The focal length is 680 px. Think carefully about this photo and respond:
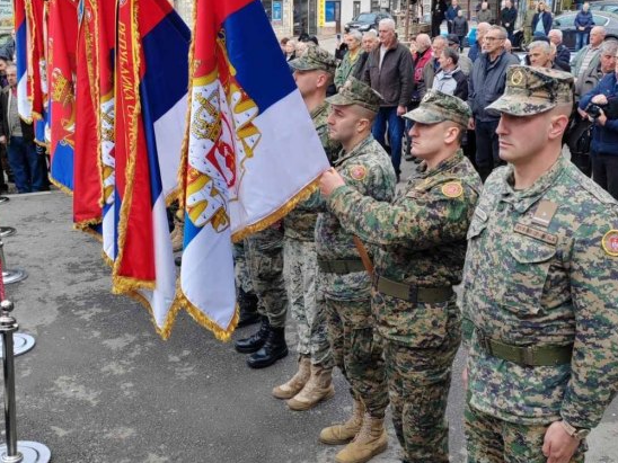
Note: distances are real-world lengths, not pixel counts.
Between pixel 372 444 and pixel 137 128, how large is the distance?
2066 millimetres

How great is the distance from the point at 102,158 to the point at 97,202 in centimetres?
91

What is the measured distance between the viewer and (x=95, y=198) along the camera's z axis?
15.7 feet

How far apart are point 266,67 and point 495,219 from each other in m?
1.31

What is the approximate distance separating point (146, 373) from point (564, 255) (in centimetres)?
332

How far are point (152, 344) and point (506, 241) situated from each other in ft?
11.4

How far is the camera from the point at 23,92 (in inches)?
305

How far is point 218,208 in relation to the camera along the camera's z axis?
319 cm

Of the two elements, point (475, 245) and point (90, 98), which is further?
point (90, 98)

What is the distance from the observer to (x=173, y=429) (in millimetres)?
3966

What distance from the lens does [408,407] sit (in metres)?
2.94

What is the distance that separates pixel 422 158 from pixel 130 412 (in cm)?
249

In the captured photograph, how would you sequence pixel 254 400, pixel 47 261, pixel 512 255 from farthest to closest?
1. pixel 47 261
2. pixel 254 400
3. pixel 512 255

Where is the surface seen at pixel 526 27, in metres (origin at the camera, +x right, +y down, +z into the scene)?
(6.94, -6.53, 21.47)

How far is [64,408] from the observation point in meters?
4.23

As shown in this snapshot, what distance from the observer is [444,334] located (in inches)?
114

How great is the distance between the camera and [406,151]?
423 inches

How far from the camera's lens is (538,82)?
7.17ft

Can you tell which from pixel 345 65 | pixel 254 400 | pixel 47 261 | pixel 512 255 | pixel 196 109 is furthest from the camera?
pixel 345 65

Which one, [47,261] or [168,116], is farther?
[47,261]

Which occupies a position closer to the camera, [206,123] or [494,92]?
[206,123]

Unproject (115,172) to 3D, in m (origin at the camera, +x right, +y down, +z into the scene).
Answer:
(-1.10, -0.33, 3.87)

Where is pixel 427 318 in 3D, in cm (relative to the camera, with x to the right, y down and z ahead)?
(51, 37, 285)
